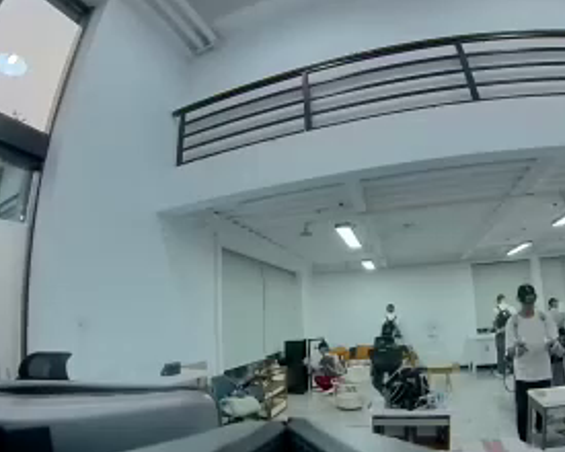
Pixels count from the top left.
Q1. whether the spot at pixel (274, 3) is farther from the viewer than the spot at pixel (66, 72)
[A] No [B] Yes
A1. [B] Yes

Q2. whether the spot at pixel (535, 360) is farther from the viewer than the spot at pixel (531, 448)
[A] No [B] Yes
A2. [B] Yes

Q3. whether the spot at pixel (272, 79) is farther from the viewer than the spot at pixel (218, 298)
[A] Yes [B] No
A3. [B] No

